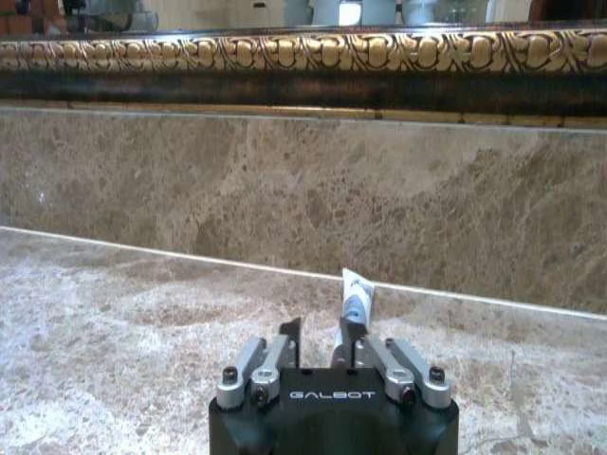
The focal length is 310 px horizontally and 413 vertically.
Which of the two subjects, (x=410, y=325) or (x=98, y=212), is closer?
(x=410, y=325)

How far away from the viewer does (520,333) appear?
25.9 cm

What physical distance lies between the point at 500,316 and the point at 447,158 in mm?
117

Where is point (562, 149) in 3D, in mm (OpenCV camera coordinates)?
(211, -52, 251)

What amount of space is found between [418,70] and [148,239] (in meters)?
0.33

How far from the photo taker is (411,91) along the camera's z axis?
10.41 inches

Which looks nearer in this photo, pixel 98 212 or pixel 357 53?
pixel 357 53

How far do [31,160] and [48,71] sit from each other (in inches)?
4.05

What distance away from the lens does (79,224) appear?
39.5cm

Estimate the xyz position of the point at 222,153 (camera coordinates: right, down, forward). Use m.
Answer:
(-0.088, -0.063, 0.324)

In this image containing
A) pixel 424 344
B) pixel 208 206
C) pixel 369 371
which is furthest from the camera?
pixel 208 206

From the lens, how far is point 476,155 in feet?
0.88

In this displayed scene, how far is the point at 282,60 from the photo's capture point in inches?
10.77

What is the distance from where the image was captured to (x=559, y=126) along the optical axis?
251mm

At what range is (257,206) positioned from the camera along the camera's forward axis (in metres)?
0.33

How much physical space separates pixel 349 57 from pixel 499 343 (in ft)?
0.71

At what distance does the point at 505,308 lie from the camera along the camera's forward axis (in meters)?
0.29
